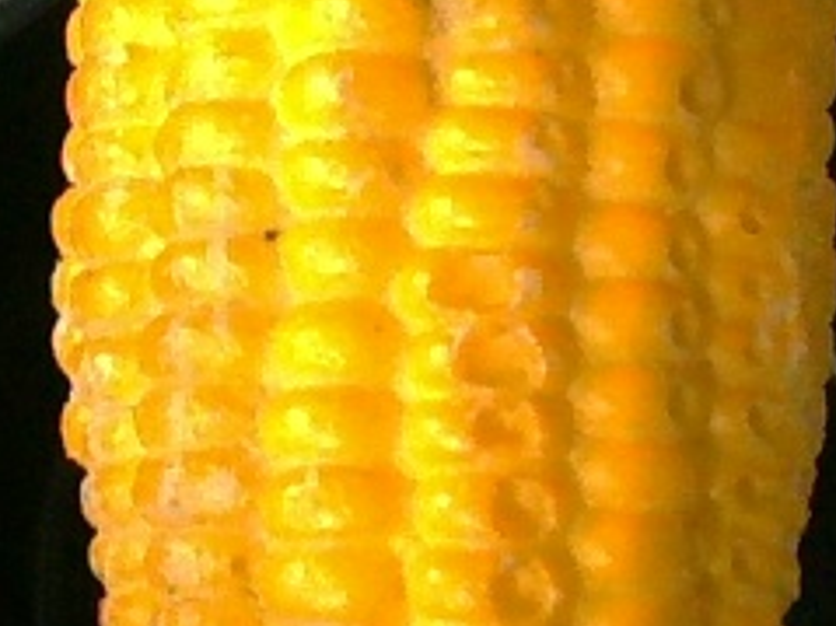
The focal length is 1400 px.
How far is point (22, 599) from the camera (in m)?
0.236
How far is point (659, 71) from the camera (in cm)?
7.2
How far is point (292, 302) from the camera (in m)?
0.072
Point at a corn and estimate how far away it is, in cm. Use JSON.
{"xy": [459, 313], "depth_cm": 6.9}
